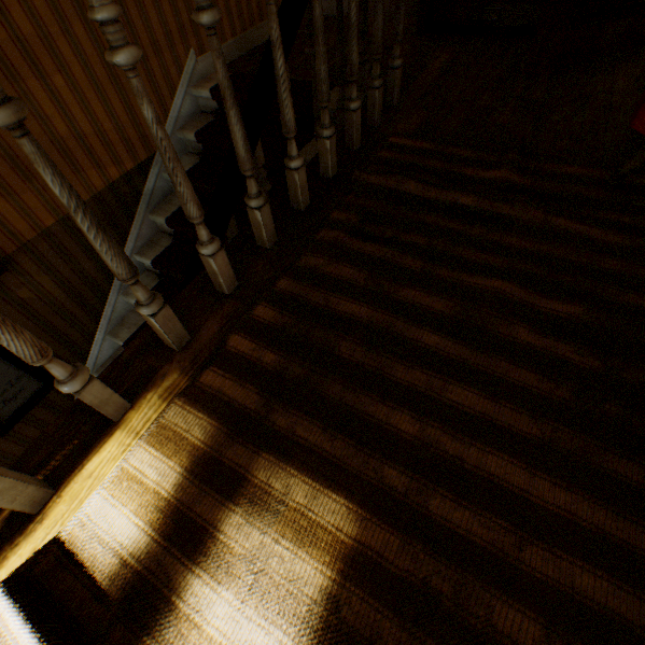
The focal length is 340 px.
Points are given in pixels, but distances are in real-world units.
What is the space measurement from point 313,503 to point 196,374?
665 mm

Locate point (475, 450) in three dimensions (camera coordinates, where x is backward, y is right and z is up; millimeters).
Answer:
(-1104, 481, -403)

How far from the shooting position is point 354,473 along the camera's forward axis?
42.9 inches

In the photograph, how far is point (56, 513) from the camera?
1105mm

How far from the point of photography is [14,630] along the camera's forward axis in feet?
3.03

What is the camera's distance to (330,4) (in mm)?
3996

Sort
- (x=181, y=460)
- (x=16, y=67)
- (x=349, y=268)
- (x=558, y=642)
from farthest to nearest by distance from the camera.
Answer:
1. (x=16, y=67)
2. (x=349, y=268)
3. (x=181, y=460)
4. (x=558, y=642)

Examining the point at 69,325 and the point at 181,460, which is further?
the point at 69,325

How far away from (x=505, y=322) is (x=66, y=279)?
125 inches

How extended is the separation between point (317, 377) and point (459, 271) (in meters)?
0.79

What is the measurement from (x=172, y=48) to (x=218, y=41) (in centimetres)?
246

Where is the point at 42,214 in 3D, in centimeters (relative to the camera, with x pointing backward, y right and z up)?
(-247, -206, 79)

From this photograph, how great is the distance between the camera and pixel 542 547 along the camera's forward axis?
0.95 metres

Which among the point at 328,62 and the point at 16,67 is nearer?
the point at 16,67

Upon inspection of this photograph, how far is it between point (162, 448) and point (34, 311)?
7.64 feet

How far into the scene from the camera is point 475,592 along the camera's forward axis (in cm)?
91

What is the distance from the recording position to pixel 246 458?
3.74 feet

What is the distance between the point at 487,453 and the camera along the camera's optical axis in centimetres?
110

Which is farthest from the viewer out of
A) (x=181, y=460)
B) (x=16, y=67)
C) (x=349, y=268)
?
(x=16, y=67)

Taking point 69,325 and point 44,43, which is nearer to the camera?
point 44,43

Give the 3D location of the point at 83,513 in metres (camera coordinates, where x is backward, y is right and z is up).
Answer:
(-1.08, -0.75, -0.60)

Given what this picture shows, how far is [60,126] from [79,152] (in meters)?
0.19

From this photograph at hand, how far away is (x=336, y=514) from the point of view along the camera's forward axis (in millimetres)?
1028
